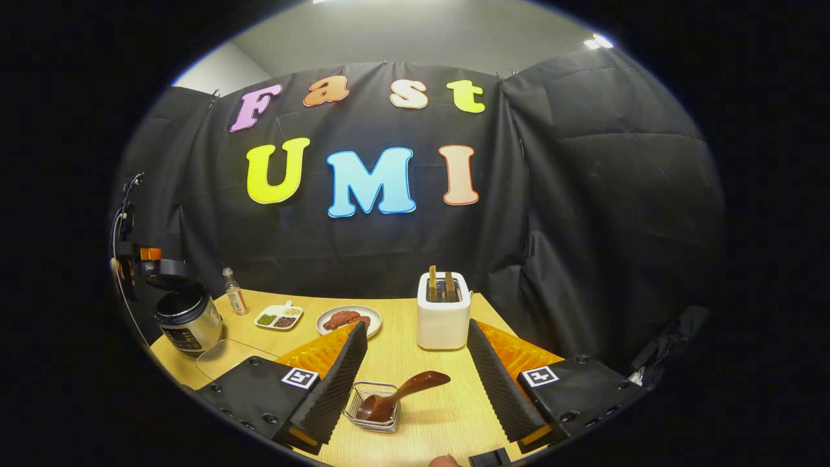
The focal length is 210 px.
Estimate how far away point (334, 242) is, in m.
0.855
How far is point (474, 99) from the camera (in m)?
0.928
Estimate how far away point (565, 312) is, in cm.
62.9
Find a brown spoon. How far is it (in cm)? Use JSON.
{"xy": [422, 380], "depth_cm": 18.3}
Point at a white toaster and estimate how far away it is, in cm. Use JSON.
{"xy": [442, 316], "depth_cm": 42.9}
